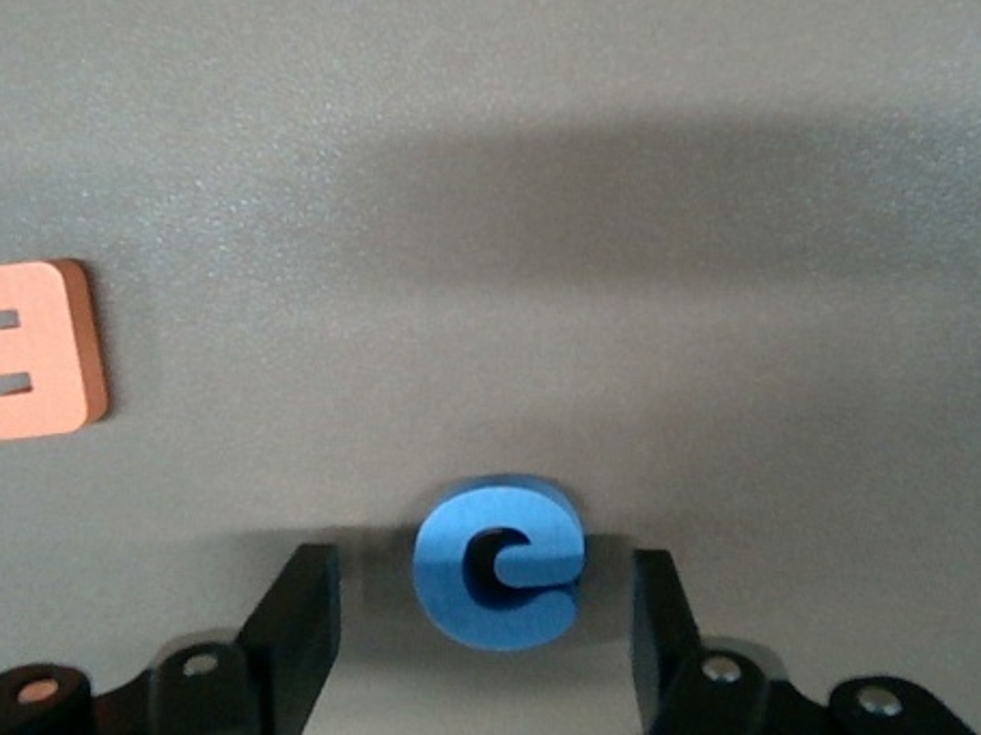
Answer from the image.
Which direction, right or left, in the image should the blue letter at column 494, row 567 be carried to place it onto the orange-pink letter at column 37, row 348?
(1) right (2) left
2
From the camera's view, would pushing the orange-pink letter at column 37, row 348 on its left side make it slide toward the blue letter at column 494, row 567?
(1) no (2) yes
2
